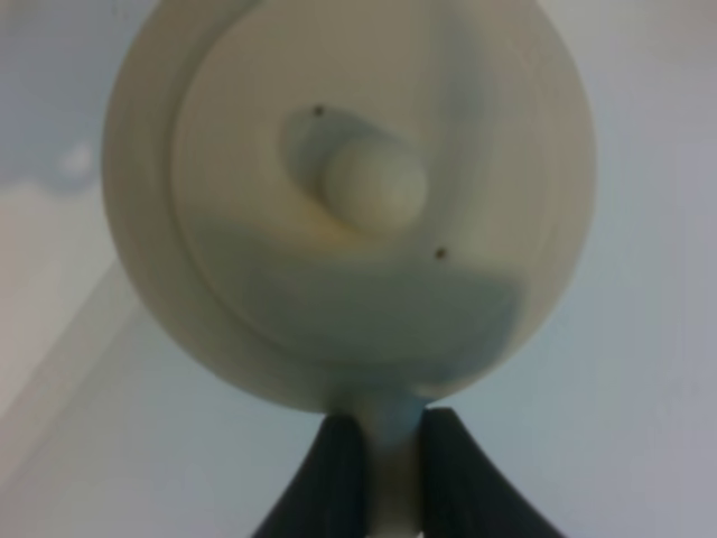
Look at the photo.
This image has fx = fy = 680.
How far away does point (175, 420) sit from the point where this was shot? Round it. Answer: 0.32 m
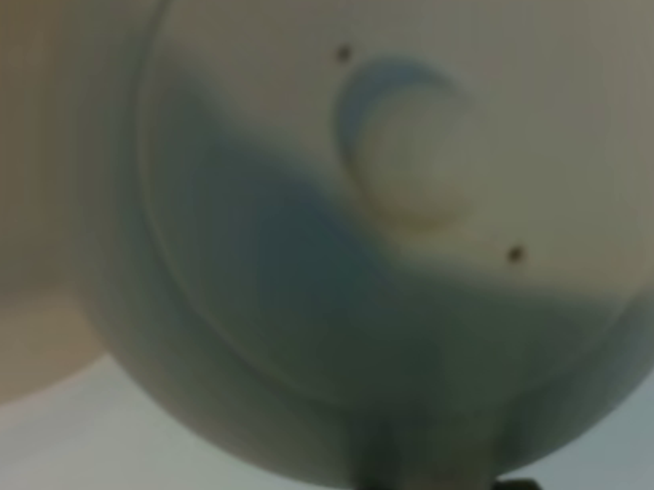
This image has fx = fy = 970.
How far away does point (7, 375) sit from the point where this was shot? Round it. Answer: 0.23 m
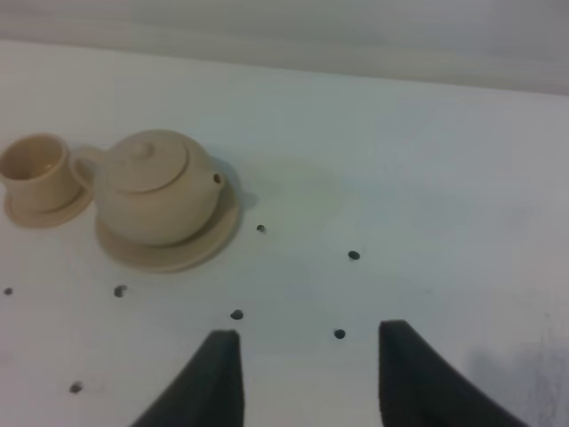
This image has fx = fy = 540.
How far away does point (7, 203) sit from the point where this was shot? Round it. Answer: 0.44 m
